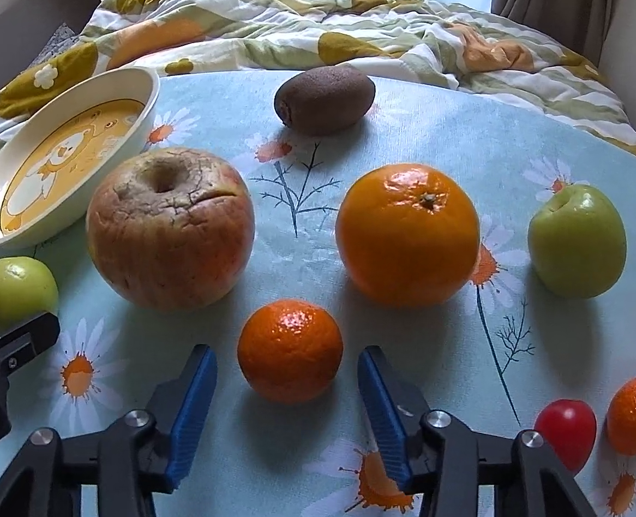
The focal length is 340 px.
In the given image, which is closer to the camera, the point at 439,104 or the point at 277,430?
the point at 277,430

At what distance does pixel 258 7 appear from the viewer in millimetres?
696

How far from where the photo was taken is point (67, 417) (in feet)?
0.392

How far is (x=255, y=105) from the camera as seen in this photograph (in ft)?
0.755

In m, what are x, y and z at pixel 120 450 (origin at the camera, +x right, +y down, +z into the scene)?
(-0.044, 0.044, 0.057)

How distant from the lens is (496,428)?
0.112 metres

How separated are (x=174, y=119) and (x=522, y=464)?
0.940 ft

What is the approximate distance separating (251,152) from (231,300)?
0.101 meters

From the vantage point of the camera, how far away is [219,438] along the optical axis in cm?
11.7

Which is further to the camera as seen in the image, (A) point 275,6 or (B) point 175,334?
(A) point 275,6

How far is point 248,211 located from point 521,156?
18.5 centimetres

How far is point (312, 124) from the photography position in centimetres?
18.7

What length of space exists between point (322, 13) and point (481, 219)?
925mm

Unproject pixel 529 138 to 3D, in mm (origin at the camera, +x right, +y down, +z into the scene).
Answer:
(157, -88, 199)

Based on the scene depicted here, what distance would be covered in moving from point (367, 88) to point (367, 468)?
0.203 metres

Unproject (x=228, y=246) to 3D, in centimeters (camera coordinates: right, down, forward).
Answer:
(-3.1, -0.4, 11.4)

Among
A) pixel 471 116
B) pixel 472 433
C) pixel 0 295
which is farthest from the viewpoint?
pixel 471 116

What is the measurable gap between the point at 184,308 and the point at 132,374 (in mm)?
51

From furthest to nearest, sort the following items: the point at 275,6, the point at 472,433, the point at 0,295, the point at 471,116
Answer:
the point at 275,6 → the point at 471,116 → the point at 0,295 → the point at 472,433

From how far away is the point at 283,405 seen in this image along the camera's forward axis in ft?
0.408

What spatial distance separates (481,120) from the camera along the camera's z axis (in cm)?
21.0

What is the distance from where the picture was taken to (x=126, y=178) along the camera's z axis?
11.2cm

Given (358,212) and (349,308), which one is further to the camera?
(349,308)
